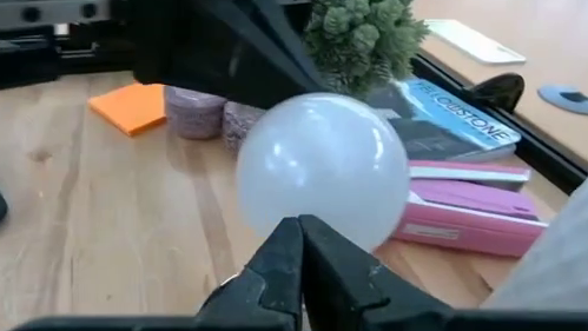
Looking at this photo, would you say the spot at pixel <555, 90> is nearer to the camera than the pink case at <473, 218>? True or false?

False

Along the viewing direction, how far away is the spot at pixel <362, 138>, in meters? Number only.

0.126

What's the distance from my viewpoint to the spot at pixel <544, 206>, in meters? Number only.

0.338

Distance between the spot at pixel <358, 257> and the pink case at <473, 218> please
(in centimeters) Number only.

22.0

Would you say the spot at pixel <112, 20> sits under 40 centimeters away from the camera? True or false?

True

